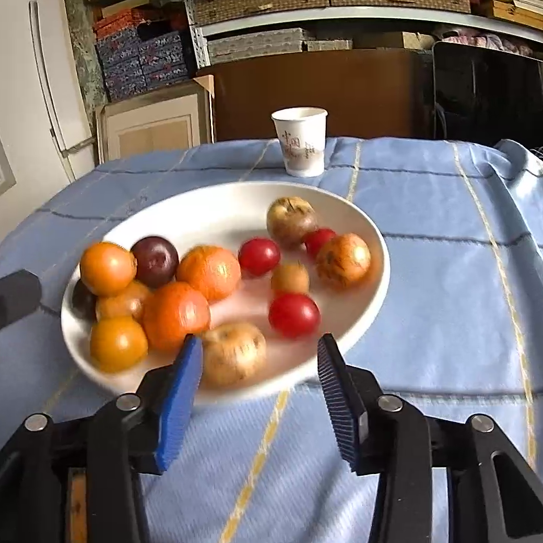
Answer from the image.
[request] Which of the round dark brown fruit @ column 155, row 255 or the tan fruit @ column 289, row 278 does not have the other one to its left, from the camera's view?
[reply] the round dark brown fruit
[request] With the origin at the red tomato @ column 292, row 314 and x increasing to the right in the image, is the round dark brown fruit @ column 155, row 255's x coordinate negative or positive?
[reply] negative
